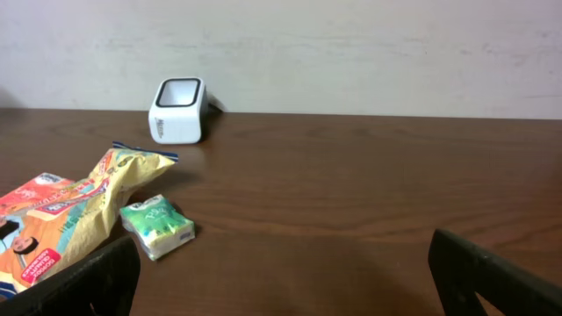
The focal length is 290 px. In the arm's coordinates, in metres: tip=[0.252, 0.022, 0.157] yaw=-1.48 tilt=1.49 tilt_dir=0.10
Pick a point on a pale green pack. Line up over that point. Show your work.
Pale green pack: pixel (162, 228)
Spot straight below the gripper: below the image
Gap right in the image ≈ -0.123 m
Gap up in the image ≈ 0.151 m
Image right, in the arm's axes = (cos(yaw), sin(yaw)) = (cos(-1.48), sin(-1.48)) = (0.091, -0.996)
Image up, in the arm's axes = (-sin(yaw), cos(yaw)) = (0.996, 0.091)
Move = gap right * image right + gap up * image up = -0.123 * (0.091, -0.996) + 0.151 * (0.996, 0.091) = (0.139, 0.136) m
Goal = tip + move = (0.252, 0.022) + (0.139, 0.136) = (0.391, 0.158) m
Length of the move = sqrt(0.139^2 + 0.136^2) = 0.194 m
Lined up already (within 0.02 m)? 0.194 >= 0.02, so no
